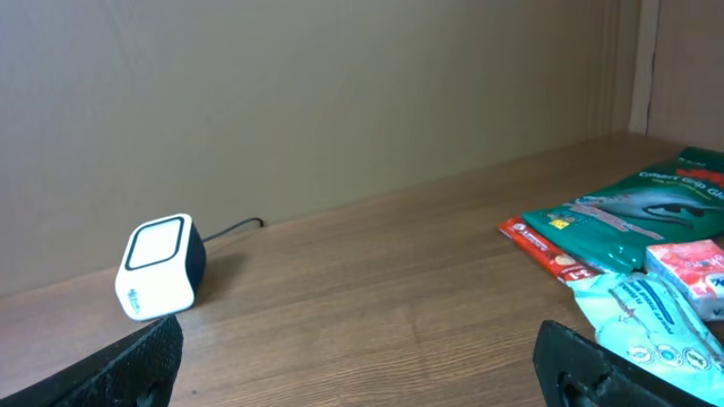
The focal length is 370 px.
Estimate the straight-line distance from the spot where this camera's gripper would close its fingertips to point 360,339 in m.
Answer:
0.275

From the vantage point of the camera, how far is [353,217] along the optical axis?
1.951 ft

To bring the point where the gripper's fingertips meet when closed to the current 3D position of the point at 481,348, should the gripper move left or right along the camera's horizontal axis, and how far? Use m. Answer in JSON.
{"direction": "right", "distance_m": 0.105}

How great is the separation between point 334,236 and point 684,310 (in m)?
0.396

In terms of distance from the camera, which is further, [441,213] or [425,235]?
[441,213]

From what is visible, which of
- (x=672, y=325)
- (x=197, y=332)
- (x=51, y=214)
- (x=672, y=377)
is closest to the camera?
(x=672, y=377)

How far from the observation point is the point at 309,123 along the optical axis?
581 millimetres

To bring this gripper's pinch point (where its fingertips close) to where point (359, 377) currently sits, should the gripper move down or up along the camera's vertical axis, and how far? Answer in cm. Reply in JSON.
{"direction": "down", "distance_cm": 11.6}

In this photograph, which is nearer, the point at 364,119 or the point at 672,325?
the point at 672,325

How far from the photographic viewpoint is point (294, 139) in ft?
1.928

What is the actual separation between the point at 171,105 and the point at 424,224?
0.411 metres

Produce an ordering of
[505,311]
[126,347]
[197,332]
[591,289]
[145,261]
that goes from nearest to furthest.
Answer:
1. [126,347]
2. [591,289]
3. [505,311]
4. [197,332]
5. [145,261]

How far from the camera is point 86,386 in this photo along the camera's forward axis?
2.47 inches

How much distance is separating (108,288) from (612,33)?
0.902 meters

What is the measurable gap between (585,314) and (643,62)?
1.761 ft

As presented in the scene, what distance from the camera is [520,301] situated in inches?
13.84

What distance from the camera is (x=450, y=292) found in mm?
385

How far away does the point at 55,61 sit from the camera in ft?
1.627

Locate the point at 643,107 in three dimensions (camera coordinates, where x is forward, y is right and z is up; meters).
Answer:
(0.640, 0.501, 0.166)

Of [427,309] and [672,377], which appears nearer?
[672,377]

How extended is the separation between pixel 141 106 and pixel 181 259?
246mm

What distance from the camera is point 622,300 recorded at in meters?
0.285

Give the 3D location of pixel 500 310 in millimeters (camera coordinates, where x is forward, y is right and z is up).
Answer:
(347, 135, -103)

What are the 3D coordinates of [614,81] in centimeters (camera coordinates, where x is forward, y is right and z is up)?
(63.0, 44.4, 20.8)

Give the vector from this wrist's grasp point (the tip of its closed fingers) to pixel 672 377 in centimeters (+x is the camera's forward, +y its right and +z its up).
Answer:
(13.5, 19.8, -7.6)

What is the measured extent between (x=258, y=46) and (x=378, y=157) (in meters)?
0.250

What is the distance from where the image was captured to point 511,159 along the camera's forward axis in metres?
0.660
